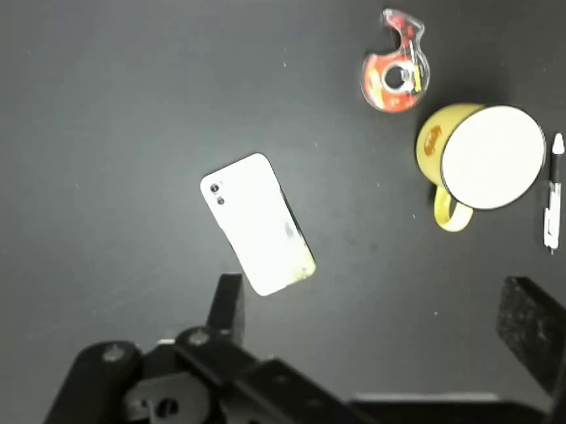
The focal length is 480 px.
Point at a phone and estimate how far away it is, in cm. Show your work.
Position in the image: (260, 221)
Edge pixels: (230, 165), (286, 286)
Size in the image = sqrt((286 - 230)**2 + (286 - 165)**2) = 133 px
Actual size ~ 15.1 cm
Distance = focal length * actual size / size in the image = 480 * 15.1 / 133 = 54.5 cm
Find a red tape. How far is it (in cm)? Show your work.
Position in the image: (404, 55)
Edge pixels: (372, 54), (429, 75)
Size in the image = sqrt((429 - 372)**2 + (75 - 54)**2) = 61 px
Actual size ~ 6.2 cm
Distance = focal length * actual size / size in the image = 480 * 6.2 / 61 = 48.8 cm
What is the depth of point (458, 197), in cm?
43.5
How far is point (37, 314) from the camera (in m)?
0.534
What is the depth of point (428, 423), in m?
0.090
